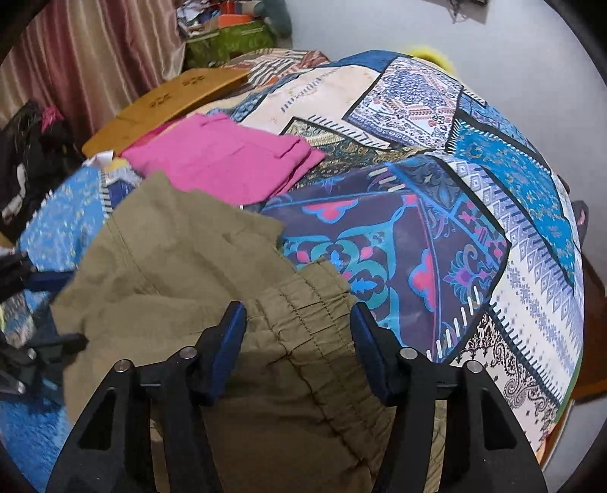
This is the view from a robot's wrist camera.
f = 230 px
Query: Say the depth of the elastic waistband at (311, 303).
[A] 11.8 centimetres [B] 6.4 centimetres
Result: A
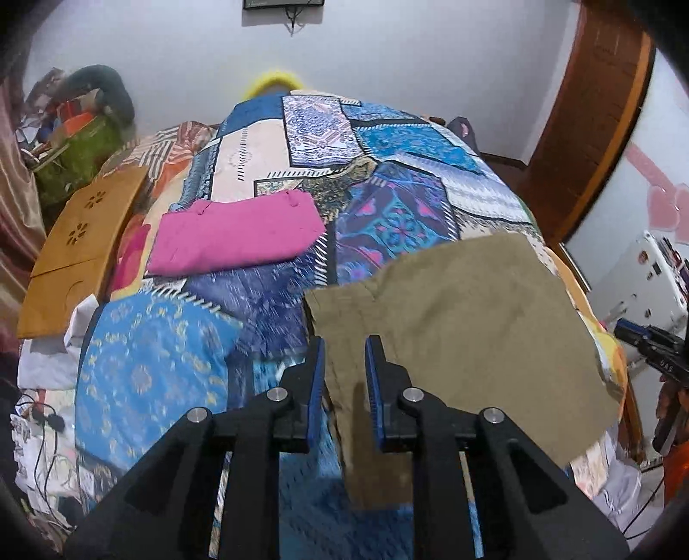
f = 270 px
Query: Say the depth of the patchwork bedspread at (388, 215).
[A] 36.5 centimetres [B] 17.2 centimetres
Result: A
